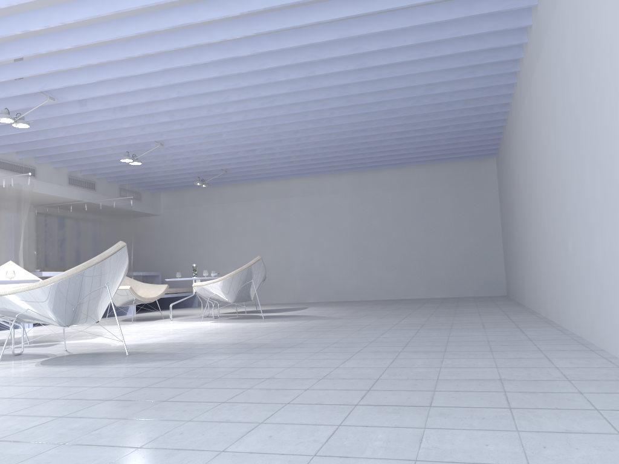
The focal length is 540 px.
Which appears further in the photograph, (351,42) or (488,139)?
(488,139)

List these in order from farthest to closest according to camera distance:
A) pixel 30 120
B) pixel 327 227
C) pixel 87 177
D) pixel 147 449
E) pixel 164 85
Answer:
pixel 327 227 → pixel 87 177 → pixel 30 120 → pixel 164 85 → pixel 147 449

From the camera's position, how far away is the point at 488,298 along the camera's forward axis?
8959mm

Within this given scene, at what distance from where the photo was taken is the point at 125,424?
173 centimetres

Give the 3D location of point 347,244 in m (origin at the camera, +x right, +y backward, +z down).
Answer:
(0.76, -10.55, 0.26)

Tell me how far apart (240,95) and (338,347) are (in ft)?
11.3

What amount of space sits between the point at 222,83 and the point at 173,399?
4.14 meters

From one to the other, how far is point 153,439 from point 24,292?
2.12 metres

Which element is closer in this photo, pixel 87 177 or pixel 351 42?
pixel 351 42

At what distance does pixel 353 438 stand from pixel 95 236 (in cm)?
863

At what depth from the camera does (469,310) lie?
20.6ft

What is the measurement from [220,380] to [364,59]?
3.71 m

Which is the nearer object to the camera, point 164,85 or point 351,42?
point 351,42

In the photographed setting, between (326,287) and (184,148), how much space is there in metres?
4.13

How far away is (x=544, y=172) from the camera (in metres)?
4.34

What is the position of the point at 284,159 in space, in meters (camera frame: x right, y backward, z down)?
(-0.42, -9.07, -1.23)

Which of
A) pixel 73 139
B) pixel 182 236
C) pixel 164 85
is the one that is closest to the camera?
pixel 164 85

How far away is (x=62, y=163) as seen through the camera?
8641 millimetres

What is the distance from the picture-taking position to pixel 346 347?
3.40 meters

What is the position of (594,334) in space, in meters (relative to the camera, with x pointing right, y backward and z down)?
(1.60, -3.01, 0.58)

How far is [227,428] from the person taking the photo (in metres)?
1.63

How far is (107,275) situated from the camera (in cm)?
355

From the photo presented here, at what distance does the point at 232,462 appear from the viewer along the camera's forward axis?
131cm
